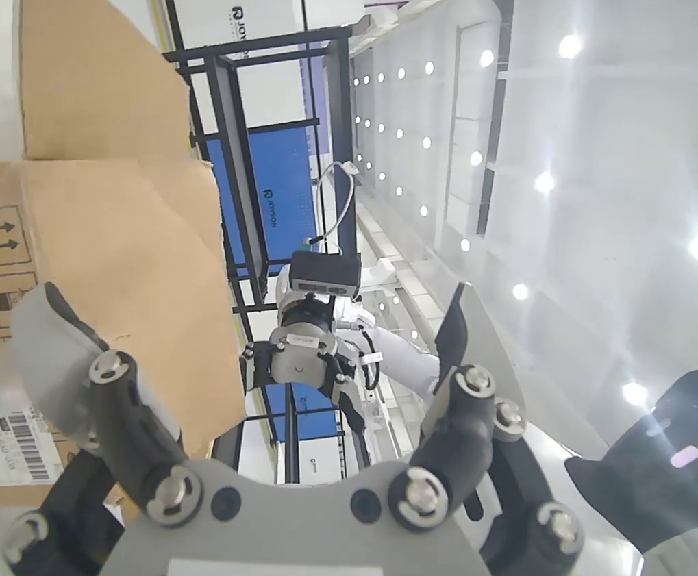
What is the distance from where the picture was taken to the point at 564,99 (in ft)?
13.559

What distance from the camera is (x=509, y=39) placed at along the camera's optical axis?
4390 millimetres

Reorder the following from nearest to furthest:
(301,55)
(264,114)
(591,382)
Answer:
(301,55), (264,114), (591,382)

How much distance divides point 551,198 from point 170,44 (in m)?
4.769

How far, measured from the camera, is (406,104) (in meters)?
6.131

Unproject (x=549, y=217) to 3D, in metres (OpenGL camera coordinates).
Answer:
(2.687, 0.956, -4.738)

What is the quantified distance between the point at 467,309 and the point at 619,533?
21.98 inches

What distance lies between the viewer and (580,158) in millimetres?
4216

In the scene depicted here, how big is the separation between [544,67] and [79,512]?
5552mm

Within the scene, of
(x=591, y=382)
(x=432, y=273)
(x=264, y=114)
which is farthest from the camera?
(x=432, y=273)

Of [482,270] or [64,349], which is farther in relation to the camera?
[482,270]

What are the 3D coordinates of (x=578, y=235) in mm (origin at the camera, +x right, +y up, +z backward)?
(2928, 679, -4529)

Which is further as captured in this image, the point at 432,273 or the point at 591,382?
the point at 432,273

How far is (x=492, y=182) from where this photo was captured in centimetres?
534.4

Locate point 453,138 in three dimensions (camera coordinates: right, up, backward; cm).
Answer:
(172.5, 246.2, -555.4)

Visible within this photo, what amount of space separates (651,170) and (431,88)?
3.385 meters

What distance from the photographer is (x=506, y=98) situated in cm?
470.0

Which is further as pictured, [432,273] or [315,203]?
[432,273]

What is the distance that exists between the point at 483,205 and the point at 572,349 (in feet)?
8.078

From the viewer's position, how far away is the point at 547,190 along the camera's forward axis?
463.8 cm

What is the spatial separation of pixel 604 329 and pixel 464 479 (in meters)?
5.600

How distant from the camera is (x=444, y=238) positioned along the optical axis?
6382mm

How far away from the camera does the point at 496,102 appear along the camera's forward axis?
15.789 feet
